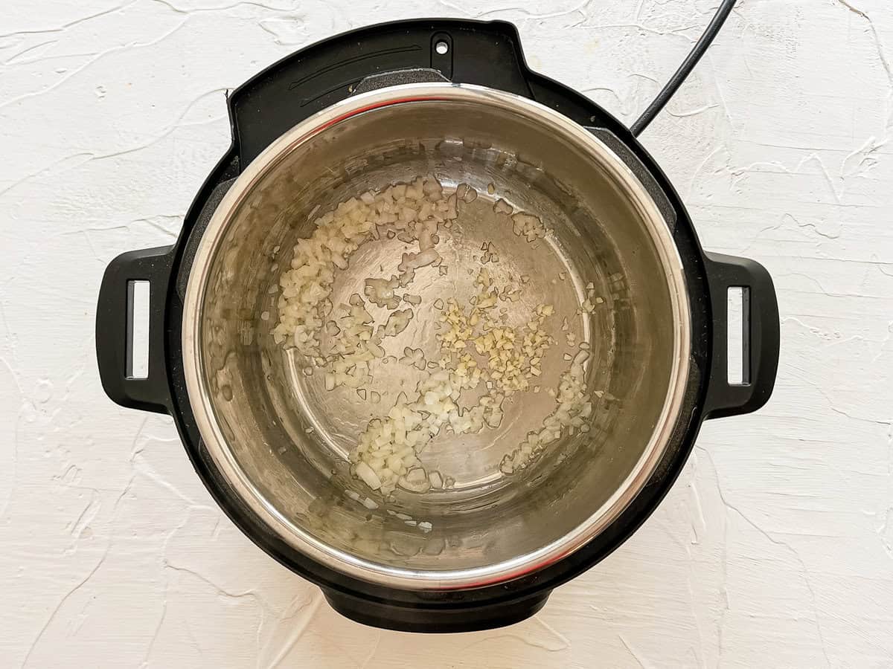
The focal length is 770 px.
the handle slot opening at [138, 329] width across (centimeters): 1.2
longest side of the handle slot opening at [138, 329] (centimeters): 5.5
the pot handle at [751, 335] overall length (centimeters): 7.1
